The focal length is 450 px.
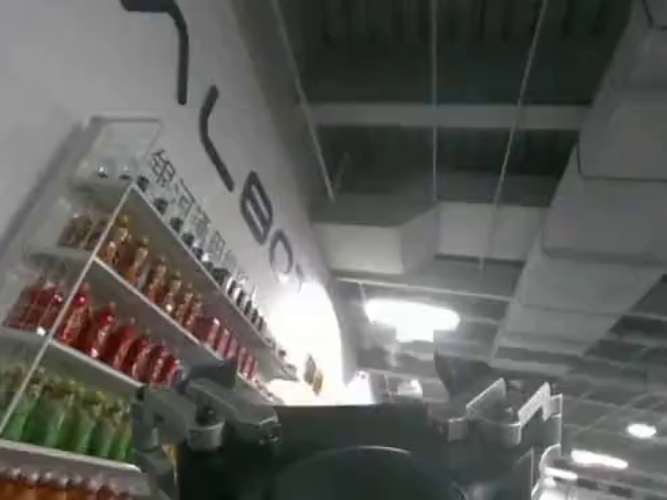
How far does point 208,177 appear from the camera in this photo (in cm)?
290.7

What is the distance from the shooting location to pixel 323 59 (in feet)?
13.266

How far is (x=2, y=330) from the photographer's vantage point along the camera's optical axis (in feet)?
4.654

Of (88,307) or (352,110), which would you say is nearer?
(88,307)

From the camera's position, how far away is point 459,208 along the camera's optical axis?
4.188 meters

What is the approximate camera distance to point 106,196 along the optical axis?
171.3 centimetres

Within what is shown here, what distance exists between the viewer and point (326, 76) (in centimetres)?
392.7

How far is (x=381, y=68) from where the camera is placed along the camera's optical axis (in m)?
3.732

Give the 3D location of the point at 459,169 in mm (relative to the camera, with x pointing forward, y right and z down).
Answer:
(4314, 1193, -763)

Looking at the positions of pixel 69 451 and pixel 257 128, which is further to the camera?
pixel 257 128

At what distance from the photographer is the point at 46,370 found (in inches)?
61.18

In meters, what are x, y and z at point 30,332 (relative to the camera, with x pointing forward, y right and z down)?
(1.415, -0.986, 0.267)

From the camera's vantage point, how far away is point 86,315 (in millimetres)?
1684

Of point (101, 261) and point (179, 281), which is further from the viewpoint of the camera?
point (179, 281)

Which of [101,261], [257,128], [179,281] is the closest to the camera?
[101,261]

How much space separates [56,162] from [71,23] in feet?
1.858

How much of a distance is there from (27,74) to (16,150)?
0.944 feet

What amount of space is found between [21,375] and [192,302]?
35.83 inches

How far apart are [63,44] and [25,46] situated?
7.03 inches

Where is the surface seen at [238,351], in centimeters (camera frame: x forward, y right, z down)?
(297.4, -63.7, 67.5)

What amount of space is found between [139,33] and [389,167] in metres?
3.064

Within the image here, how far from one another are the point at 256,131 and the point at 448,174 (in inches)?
74.98

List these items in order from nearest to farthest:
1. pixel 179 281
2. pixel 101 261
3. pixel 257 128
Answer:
pixel 101 261, pixel 179 281, pixel 257 128
